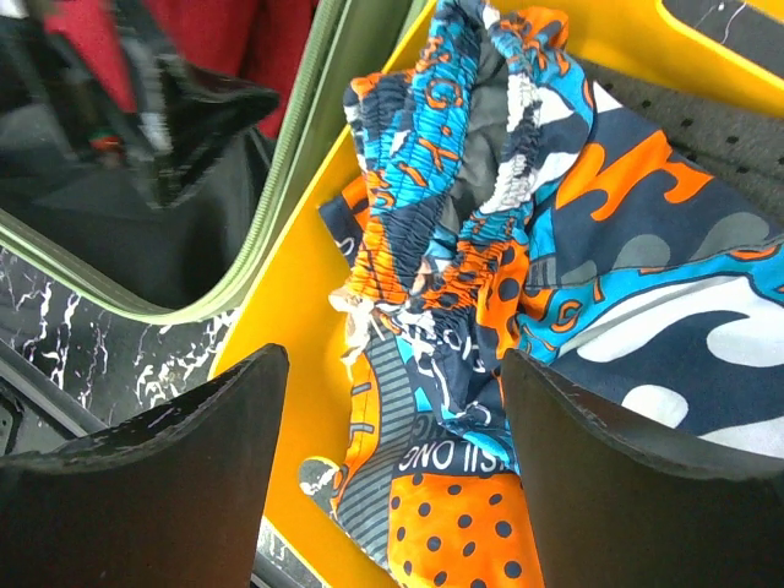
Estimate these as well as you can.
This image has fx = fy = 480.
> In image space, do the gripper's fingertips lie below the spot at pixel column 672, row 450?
No
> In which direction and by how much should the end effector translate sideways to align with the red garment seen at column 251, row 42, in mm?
77 mm left
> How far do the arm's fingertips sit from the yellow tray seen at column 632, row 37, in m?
Roughly 0.208 m
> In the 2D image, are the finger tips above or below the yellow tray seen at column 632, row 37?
Below
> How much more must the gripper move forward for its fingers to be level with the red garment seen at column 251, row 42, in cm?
Roughly 19.3 cm
